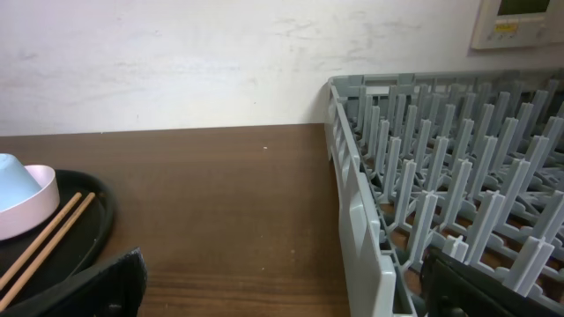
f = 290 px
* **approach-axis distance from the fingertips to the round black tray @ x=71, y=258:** 17.0 cm.
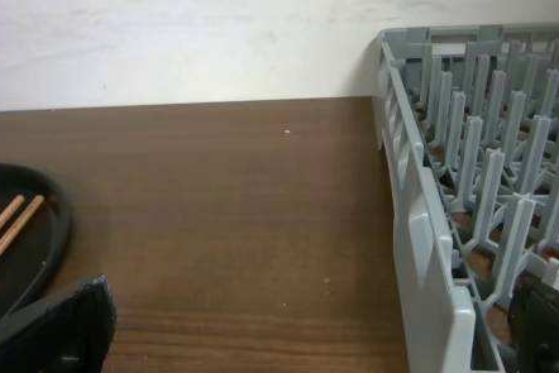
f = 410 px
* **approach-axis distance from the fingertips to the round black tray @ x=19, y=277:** 18.3 cm.
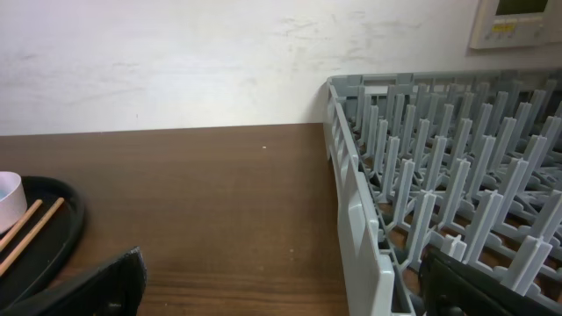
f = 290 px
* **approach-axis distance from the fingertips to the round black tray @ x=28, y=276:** 14.5 cm.
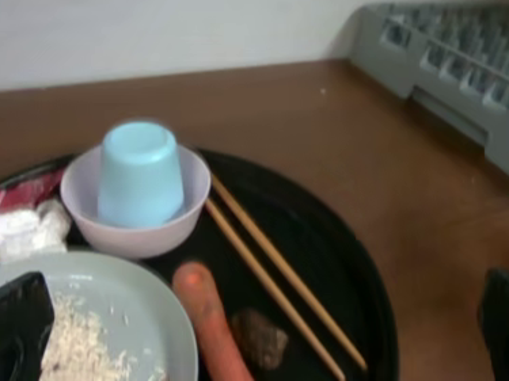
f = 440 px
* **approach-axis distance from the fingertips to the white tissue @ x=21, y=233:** 19.6 cm.
